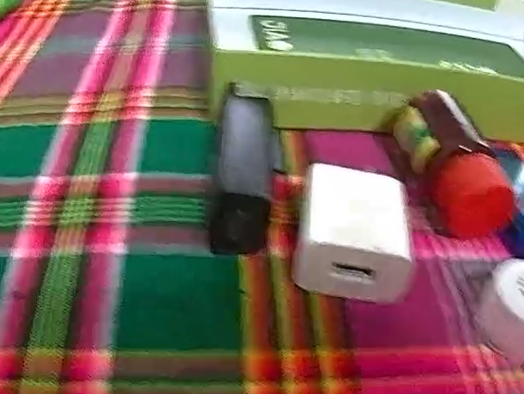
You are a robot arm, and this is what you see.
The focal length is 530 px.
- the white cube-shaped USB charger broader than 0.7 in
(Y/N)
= Y
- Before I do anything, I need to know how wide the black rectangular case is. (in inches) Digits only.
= 0.7
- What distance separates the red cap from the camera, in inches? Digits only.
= 6.9
